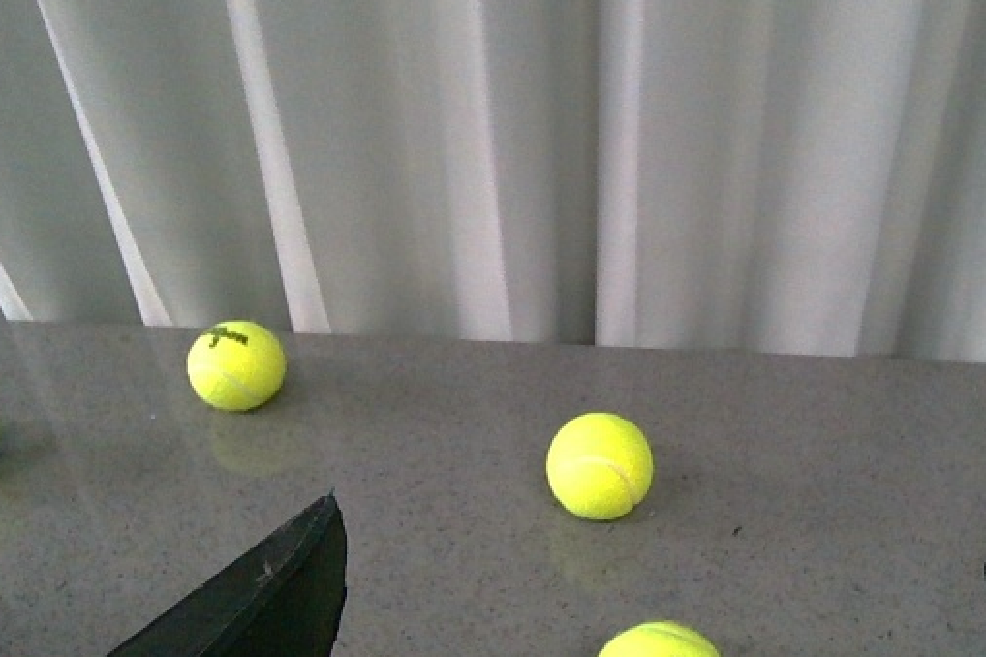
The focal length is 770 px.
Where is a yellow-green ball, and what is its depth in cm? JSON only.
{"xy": [235, 361], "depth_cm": 56.1}
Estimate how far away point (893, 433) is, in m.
0.583
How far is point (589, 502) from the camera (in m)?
0.472
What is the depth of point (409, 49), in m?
0.587
